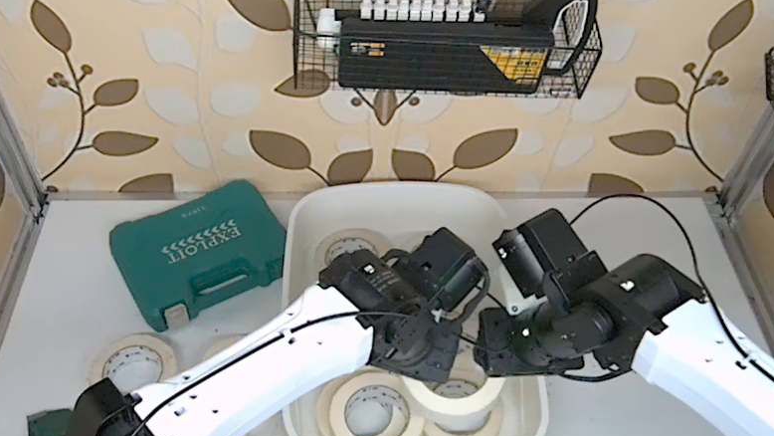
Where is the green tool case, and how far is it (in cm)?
(179, 259), 108.5 cm
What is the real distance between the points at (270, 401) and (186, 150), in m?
0.772
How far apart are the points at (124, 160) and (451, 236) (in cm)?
73.3
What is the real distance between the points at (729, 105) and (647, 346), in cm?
77.1
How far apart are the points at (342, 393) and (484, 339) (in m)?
0.260
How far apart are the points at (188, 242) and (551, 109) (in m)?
0.597
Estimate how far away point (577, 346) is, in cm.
59.2
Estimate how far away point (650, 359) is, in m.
0.534
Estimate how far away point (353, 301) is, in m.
0.568
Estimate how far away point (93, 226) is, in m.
1.209
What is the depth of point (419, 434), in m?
0.893
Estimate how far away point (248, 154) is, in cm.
120.3
